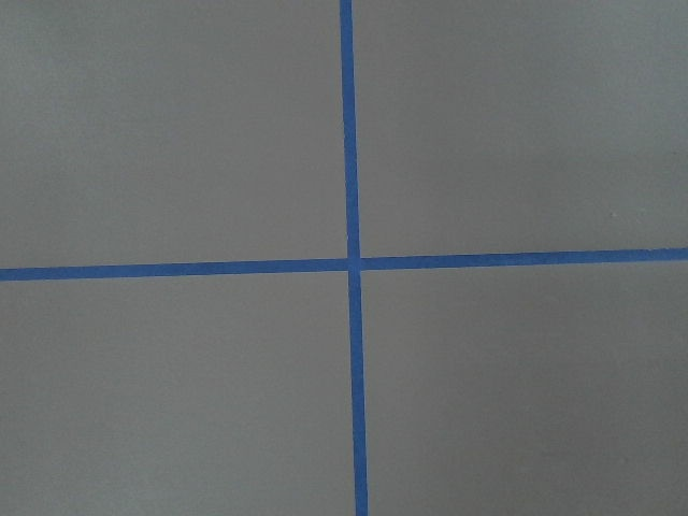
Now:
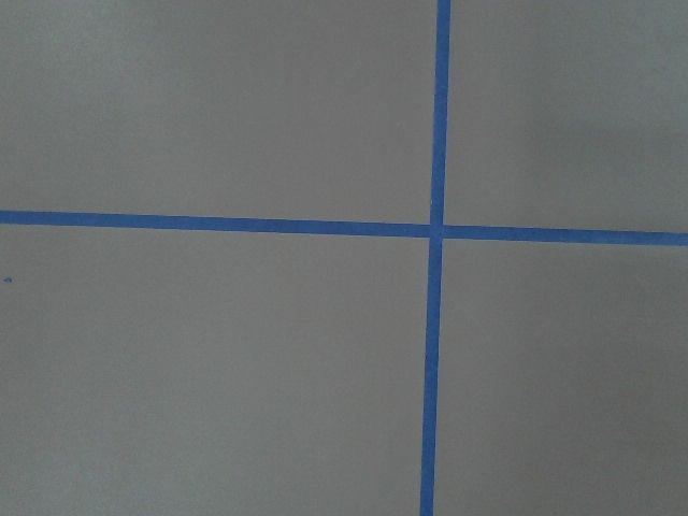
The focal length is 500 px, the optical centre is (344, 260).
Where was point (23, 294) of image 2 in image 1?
out of view
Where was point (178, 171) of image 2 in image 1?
[112, 223]
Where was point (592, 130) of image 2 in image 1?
[492, 161]
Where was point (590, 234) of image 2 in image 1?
[498, 258]
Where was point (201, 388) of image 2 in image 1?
[143, 426]
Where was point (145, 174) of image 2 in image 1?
[82, 228]
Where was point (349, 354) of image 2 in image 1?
[280, 384]
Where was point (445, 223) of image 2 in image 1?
[362, 255]
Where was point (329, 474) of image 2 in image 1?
[268, 501]
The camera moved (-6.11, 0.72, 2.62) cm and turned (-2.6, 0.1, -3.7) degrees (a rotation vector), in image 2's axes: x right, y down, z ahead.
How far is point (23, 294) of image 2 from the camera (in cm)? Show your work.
In image 1: out of view, so can't triangulate
Depth by eye ≈ 37.6 cm
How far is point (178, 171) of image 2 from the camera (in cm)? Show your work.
In image 1: (112, 223)
Lens distortion: small
With the camera's turn undone = (112, 223) rotated by (2.6, -0.1, 3.7) degrees = (113, 185)
Shift in x = 113 - 178 = -65 px
Pixels from centre = 113 - 344 = -231 px
Depth = (focal length × move right - pixels from centre × move ahead) / shift = (500 × (-6.11) - (-231) × 2.62) / (-65) = (-3055 - (-605.22)) / (-65) = -2449.78 / (-65) = 37.7 cm
